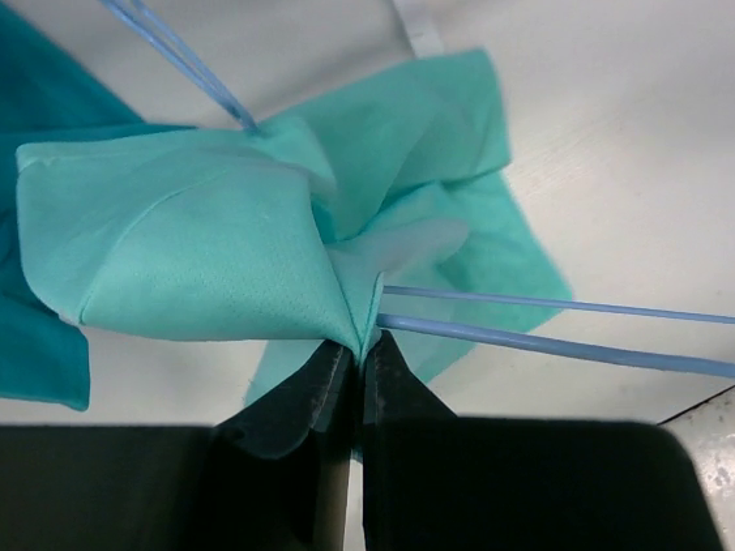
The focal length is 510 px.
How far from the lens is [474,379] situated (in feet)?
1.71

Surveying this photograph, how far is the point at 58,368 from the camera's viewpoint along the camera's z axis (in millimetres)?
345

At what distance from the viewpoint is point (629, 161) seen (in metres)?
0.52

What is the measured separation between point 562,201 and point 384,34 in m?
0.25

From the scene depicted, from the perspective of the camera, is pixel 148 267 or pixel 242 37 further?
pixel 242 37

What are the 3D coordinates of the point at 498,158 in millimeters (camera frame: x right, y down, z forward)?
(133, -119, 516)

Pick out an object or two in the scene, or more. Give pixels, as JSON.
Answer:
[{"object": "hanger", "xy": [577, 349]}]

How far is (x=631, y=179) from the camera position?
51.9cm

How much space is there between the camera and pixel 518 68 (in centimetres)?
52.2

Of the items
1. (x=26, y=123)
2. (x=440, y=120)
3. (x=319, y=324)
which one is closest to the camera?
(x=319, y=324)

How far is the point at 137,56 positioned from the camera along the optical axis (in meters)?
0.53

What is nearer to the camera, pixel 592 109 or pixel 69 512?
pixel 69 512

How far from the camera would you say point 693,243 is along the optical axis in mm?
517

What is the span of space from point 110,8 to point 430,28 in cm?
33.0

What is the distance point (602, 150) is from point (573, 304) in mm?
162

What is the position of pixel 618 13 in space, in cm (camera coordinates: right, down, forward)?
(26.0, -27.2, 52.0)

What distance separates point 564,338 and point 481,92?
0.867ft

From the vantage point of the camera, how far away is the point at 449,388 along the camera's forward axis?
1.707 feet
